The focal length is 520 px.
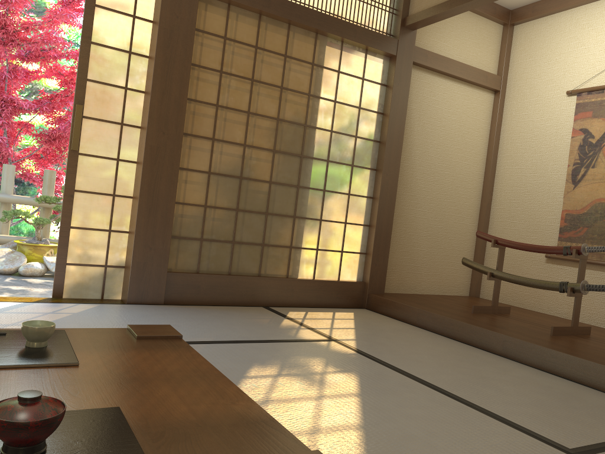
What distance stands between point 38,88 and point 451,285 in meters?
7.57

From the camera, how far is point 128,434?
0.85 metres

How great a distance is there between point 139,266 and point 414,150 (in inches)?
105

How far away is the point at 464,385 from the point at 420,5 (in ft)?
10.8

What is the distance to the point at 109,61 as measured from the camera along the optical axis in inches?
141

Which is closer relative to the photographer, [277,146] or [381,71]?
[277,146]

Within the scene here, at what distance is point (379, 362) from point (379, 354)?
0.61 feet

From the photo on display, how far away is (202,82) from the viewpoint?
381 centimetres

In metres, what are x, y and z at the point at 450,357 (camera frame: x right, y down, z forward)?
(0.88, 0.78, 3.12)

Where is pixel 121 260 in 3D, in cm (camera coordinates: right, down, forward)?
(-129, 24, 373)

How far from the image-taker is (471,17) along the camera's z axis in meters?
5.08

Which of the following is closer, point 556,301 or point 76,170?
point 76,170

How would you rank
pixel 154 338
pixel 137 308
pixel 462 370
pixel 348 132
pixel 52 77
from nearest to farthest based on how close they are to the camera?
pixel 154 338 < pixel 462 370 < pixel 137 308 < pixel 348 132 < pixel 52 77

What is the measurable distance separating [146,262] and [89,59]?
1421mm

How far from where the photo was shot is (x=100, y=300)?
363cm

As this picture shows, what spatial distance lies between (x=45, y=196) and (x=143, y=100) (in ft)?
7.13

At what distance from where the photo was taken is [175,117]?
3.64 meters

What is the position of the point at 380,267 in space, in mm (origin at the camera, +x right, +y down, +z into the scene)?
(695, 359, 4654)

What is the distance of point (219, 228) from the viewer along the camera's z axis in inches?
156

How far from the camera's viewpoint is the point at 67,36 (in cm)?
902

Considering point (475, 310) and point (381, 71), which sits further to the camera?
point (381, 71)

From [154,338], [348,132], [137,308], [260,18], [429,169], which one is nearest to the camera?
[154,338]

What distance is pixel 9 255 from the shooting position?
487cm
